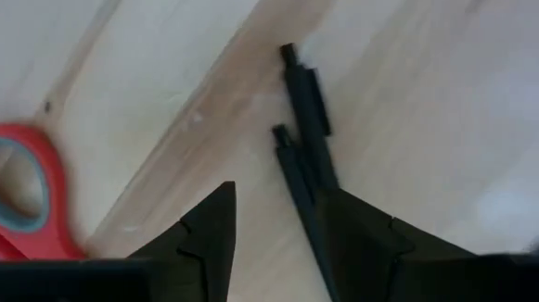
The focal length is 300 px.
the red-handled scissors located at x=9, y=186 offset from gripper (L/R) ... left: 0.114 metres
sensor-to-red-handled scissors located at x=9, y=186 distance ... 0.131 metres
